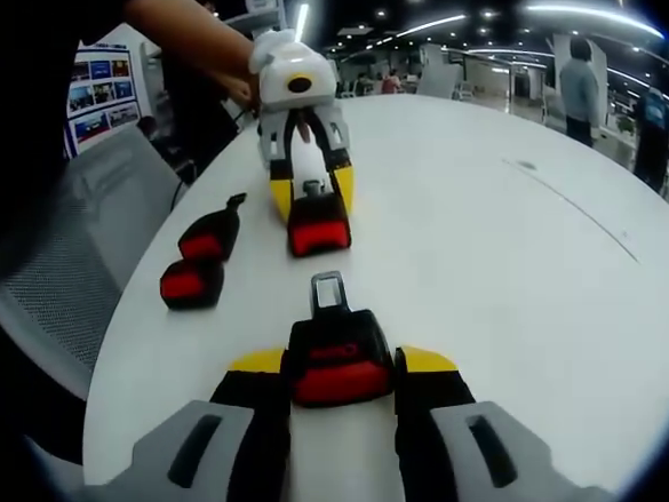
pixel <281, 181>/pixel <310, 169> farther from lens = pixel <310, 169>
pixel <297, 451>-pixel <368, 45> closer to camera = pixel <297, 451>
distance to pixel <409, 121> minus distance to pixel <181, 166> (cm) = -80.9
